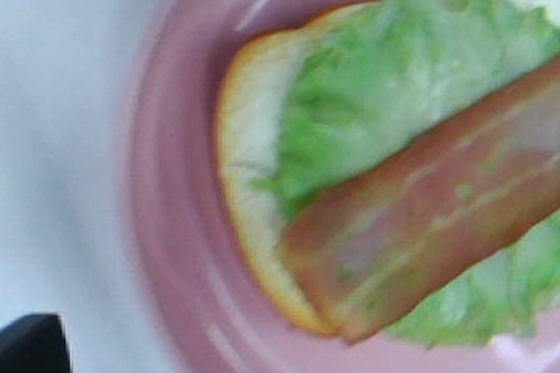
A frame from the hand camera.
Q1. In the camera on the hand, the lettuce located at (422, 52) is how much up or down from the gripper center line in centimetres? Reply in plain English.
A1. In the end effector frame, the vertical misalignment between the approach axis and the lettuce located at (422, 52) is 2.3cm up.

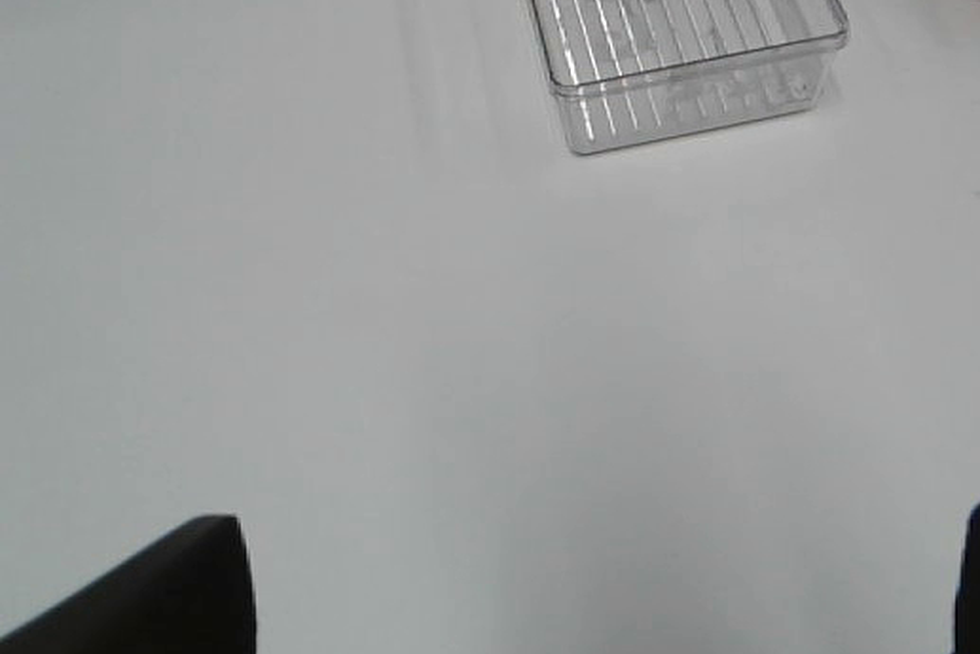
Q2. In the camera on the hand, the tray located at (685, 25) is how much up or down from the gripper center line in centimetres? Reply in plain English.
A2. In the end effector frame, the vertical misalignment between the approach axis and the tray located at (685, 25) is 4.8cm up.

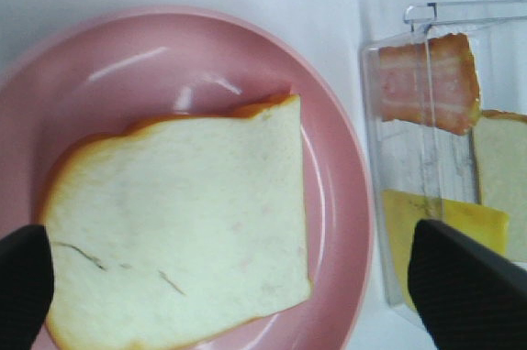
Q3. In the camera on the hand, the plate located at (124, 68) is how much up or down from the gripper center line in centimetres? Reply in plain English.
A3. In the end effector frame, the vertical misalignment between the approach axis and the plate is 3.0cm up.

